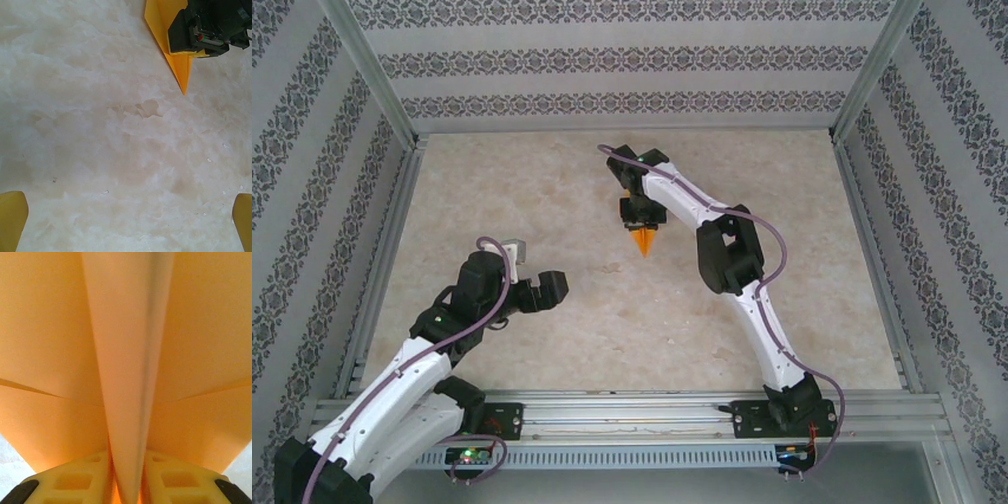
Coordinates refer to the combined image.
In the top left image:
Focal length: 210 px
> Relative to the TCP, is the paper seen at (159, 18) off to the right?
Yes
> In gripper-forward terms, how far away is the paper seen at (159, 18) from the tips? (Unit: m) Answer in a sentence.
Only counting the approach direction, the paper seen at (159, 18) is forward of the fingertip plane by 0.322 meters.
